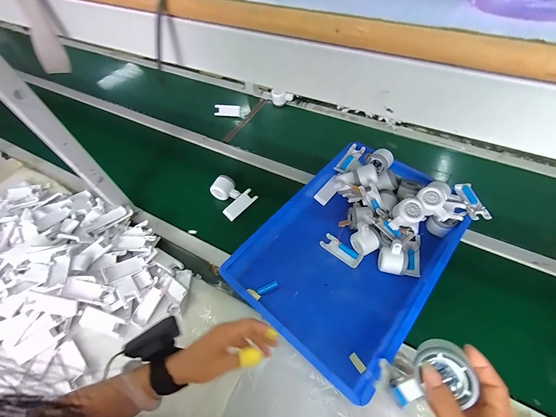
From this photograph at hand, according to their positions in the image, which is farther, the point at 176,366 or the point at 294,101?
the point at 294,101

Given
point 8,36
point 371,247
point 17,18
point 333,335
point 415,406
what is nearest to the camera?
point 17,18

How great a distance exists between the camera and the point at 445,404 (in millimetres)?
255

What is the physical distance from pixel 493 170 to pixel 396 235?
0.479 metres

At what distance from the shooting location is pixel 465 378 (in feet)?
0.884

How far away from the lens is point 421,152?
0.866 m

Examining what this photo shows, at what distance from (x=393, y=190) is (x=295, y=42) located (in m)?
0.607

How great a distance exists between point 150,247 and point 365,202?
55.7 centimetres

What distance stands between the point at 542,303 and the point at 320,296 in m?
0.485

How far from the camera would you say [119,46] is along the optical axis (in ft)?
0.851

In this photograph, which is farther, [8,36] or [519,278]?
[8,36]

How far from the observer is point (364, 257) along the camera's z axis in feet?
2.031

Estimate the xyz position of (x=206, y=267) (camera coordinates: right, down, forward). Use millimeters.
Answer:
(-177, 145, 633)

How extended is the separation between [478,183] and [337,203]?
1.523ft

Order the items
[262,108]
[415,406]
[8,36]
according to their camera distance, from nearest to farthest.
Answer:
[415,406] < [262,108] < [8,36]

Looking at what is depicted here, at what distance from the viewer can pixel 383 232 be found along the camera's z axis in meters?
0.608

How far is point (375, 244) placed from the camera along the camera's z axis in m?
0.605

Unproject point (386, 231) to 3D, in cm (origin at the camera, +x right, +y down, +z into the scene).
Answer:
(25.7, 5.4, 60.4)

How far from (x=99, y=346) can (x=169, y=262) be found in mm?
213

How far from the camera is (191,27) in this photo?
8.10 inches

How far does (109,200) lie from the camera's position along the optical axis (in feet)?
2.237

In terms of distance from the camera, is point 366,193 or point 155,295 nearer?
point 155,295

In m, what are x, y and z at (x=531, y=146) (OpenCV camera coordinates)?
(0.158, -0.039, 0.159)
